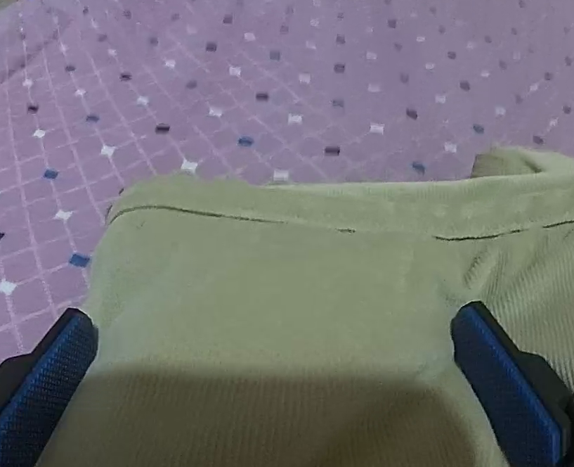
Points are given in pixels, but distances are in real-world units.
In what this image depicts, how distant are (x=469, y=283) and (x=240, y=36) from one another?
0.28 metres

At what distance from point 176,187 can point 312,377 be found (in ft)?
0.26

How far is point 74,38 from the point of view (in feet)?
1.05

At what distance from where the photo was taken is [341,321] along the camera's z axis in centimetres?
11.6

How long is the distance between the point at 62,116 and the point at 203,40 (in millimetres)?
134

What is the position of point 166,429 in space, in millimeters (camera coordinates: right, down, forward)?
(-28, 47, 92)

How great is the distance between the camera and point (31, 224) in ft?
0.61

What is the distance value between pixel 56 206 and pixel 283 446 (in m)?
0.17

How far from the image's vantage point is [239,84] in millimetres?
277

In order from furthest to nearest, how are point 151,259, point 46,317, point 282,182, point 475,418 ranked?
point 282,182 → point 46,317 → point 151,259 → point 475,418

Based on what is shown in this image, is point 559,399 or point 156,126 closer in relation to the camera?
point 559,399

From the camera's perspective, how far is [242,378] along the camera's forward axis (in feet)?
0.34

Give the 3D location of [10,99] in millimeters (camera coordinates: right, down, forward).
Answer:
(-197, -92, 255)

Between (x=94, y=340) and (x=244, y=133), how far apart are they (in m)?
0.17

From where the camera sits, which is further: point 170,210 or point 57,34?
point 57,34

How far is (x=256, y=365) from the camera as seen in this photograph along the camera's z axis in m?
0.11

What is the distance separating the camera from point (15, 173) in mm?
207

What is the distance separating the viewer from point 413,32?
1.179ft

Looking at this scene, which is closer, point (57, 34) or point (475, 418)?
point (475, 418)

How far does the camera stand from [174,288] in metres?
0.12

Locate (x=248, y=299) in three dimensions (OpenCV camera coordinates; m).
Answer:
(-0.011, 0.018, 0.119)

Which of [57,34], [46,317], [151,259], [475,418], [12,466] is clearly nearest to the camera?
[12,466]
